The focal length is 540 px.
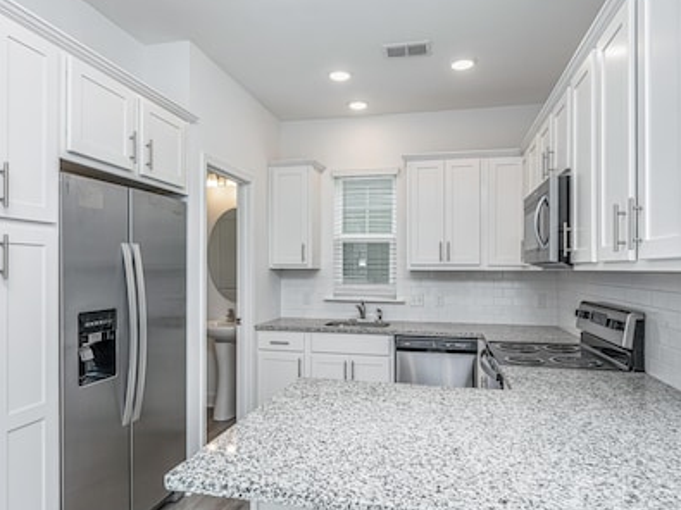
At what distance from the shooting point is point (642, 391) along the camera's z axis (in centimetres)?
202

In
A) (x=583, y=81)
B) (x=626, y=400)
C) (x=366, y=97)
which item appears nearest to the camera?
(x=626, y=400)

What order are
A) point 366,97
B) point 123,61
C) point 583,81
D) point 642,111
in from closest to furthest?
1. point 642,111
2. point 583,81
3. point 123,61
4. point 366,97

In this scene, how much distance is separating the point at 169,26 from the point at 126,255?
145 cm

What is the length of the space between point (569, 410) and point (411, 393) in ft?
1.60

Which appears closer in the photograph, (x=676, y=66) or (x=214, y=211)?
(x=676, y=66)

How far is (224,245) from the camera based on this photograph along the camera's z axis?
5072 millimetres

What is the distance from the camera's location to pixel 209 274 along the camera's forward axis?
5.02 metres

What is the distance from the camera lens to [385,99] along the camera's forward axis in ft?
14.3

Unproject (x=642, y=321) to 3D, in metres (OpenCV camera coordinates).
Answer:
(1.31, 0.30, 2.45)

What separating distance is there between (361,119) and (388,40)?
1551 mm

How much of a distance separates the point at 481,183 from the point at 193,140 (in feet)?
7.25

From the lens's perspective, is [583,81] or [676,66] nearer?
[676,66]

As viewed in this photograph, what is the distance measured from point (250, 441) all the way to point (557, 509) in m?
0.69

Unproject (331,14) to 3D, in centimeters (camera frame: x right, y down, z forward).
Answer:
(-6, -129, 297)

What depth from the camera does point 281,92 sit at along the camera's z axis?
4193 millimetres

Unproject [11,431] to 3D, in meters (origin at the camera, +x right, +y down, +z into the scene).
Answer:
(-1.18, 0.63, 1.80)

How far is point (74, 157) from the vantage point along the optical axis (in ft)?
7.18

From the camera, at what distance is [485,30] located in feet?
10.5

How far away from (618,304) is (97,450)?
8.68 feet

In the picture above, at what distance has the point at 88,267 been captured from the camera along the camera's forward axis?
2.23 m

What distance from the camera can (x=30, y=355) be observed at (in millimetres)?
1909

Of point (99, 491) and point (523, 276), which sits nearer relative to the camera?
point (99, 491)
